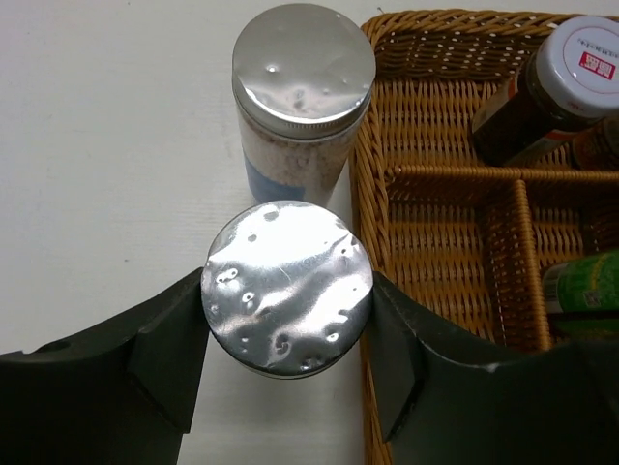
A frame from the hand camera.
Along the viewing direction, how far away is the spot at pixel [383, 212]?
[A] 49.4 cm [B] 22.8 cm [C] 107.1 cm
B
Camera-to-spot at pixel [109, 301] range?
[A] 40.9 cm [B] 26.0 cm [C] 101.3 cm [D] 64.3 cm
B
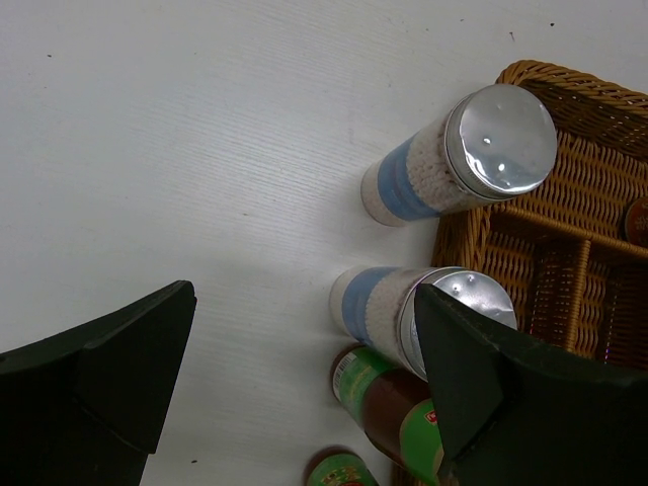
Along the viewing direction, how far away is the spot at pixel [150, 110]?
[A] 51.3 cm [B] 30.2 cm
B
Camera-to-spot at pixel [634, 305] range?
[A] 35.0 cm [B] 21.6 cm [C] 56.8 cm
A
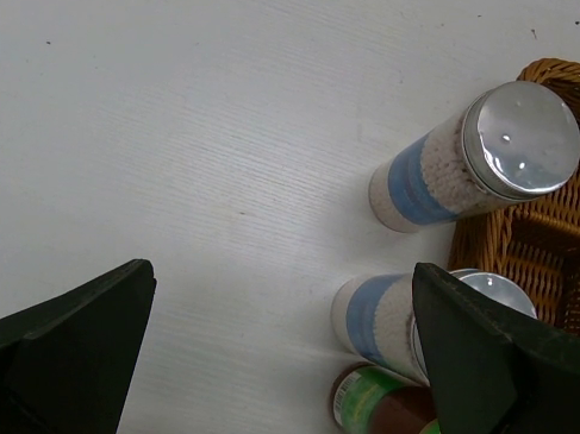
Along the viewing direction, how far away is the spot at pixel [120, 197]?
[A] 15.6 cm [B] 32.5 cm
B
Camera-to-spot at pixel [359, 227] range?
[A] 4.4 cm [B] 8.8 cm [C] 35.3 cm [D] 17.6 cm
C
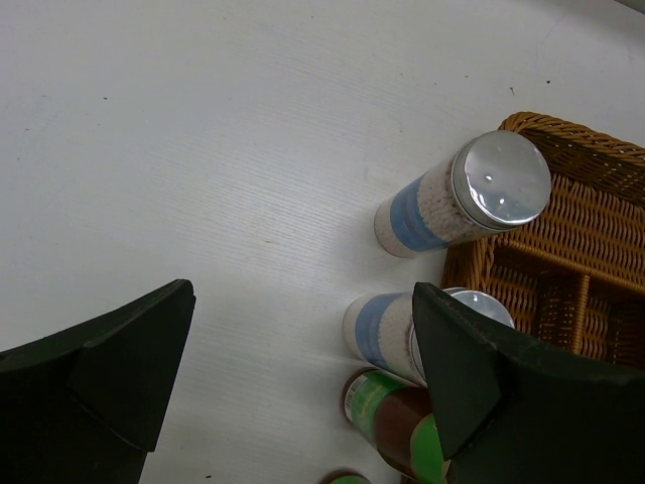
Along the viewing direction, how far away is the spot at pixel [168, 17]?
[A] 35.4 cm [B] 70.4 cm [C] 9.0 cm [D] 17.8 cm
A
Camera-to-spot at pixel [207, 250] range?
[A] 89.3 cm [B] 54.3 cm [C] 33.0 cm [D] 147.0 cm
C
